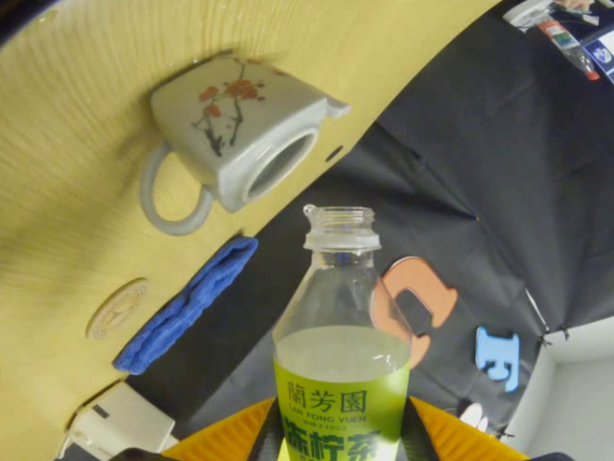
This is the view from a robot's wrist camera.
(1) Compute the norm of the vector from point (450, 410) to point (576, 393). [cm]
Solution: Estimated: 181.0 centimeters.
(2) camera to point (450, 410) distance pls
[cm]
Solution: About 80.0 centimeters from the camera.
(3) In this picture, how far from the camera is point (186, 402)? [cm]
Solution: The depth is 55.8 centimeters.
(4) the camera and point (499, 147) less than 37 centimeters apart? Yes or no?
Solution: No
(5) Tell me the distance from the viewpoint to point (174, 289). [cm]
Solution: Point (174, 289) sits about 41.9 centimeters away.
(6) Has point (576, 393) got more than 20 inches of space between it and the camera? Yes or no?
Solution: Yes
